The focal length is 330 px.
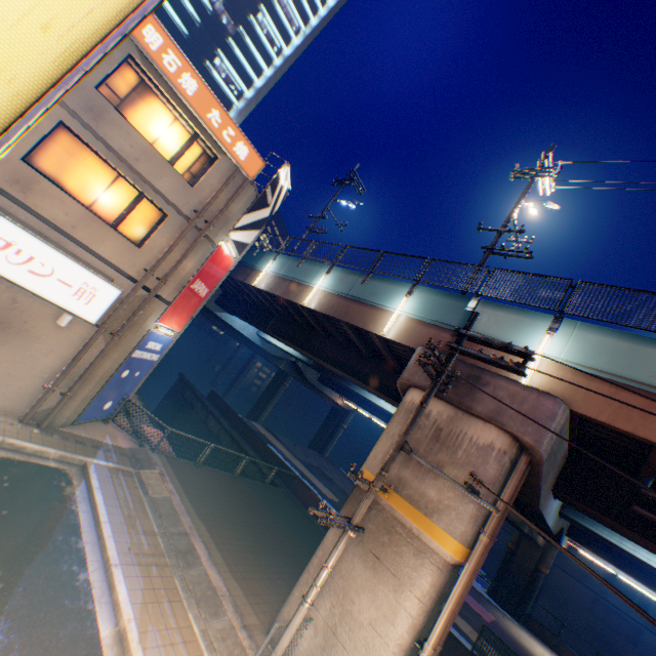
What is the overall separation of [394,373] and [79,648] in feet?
42.1

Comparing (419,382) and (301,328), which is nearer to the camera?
(419,382)

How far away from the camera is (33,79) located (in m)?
2.13

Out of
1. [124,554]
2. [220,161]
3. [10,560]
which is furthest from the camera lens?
[220,161]

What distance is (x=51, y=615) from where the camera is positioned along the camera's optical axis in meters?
6.27

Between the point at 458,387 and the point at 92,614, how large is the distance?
985cm

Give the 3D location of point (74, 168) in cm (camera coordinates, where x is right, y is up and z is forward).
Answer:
(-806, 506, 1042)

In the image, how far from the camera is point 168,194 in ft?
38.8

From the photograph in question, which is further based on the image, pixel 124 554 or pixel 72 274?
pixel 72 274

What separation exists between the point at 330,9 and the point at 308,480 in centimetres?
5596

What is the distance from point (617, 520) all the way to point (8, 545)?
15.2 metres

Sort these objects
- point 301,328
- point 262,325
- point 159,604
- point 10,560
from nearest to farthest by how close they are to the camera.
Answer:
point 10,560, point 159,604, point 301,328, point 262,325

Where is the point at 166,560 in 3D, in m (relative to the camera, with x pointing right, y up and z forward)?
(-4.48, -6.45, 9.11)

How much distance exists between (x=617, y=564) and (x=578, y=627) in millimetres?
21934

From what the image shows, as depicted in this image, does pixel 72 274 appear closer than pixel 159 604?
No

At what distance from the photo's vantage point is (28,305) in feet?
33.4

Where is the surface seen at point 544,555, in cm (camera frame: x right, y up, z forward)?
(1920, -2011, 2905)

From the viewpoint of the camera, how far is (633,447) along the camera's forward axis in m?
8.55

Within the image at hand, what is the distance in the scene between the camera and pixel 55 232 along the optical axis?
10.1 meters

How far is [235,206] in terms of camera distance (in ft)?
44.4

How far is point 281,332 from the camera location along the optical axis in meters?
21.7

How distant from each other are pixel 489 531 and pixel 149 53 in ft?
54.3

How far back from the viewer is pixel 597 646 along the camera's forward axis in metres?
31.8
